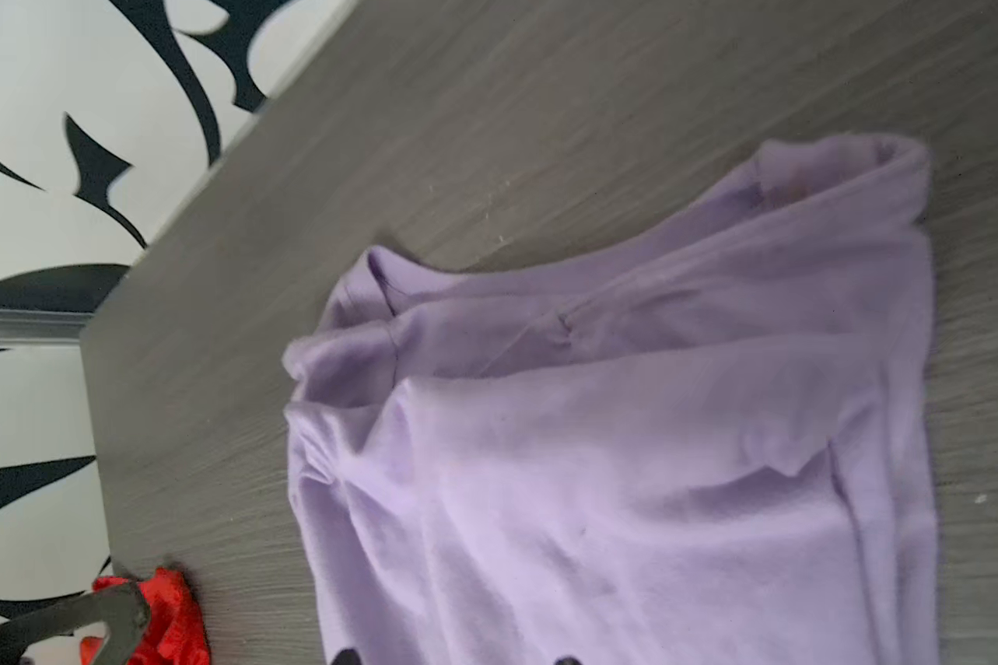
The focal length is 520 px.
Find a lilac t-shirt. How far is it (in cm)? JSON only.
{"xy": [600, 529], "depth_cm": 15.0}
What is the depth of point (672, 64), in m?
0.176
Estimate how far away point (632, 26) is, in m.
0.184
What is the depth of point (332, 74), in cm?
28.7
